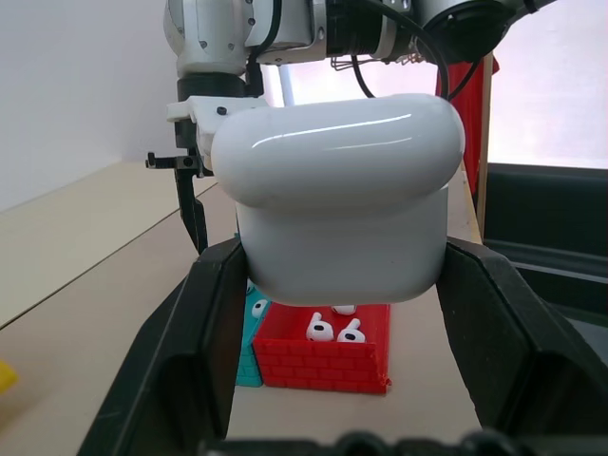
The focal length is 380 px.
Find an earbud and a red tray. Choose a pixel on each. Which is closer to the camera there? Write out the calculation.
Earbud: pixel (319, 332), depth ~ 23.3 cm
Red tray: pixel (294, 361), depth ~ 20.7 cm
Depths: 20.7 < 23.3
Closer: red tray
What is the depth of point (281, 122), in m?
0.08
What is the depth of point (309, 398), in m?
0.20
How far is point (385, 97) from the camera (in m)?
0.08
